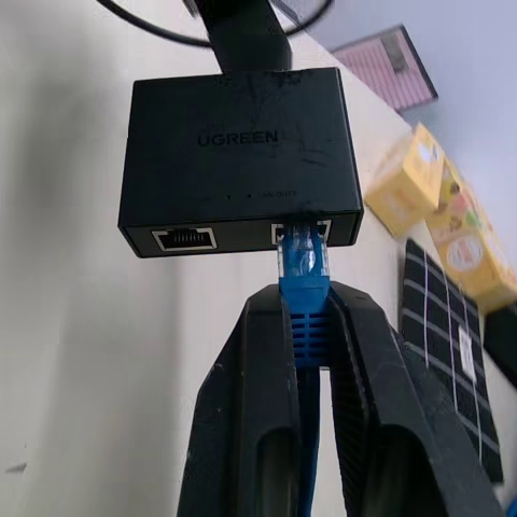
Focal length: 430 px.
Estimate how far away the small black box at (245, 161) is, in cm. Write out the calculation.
Actual size ≈ 6.1 cm
Edge pixels: (125, 168), (352, 155)
Size in pixels = √((352 − 125)² + (168 − 155)²) = 227 px
Distance = focal length × actual size / size in pixels = 430 × 6.1 / 227 = 11.6 cm
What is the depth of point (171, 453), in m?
0.193
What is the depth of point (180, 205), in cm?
10.7
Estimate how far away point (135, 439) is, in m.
0.186
